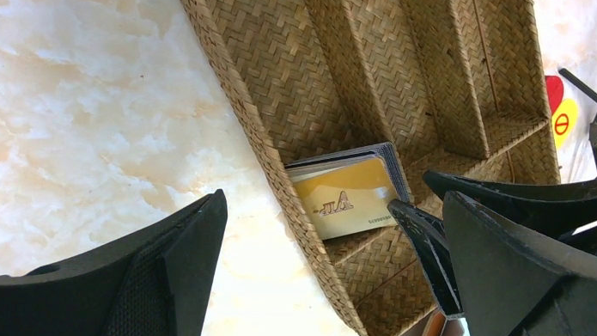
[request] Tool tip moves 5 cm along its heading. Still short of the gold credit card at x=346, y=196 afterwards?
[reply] Yep.
